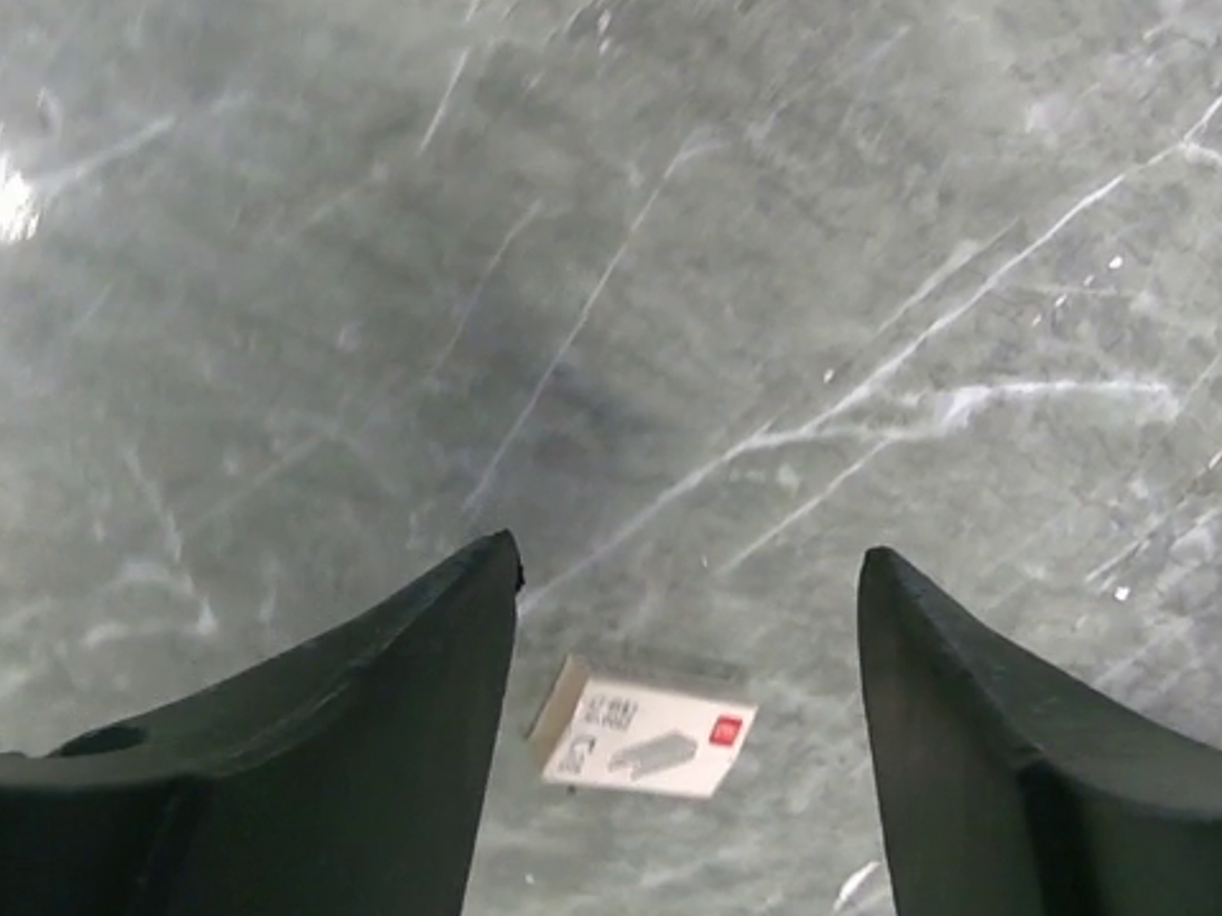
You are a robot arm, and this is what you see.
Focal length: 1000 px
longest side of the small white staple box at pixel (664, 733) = 5.6cm
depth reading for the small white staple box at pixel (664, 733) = 26.0cm
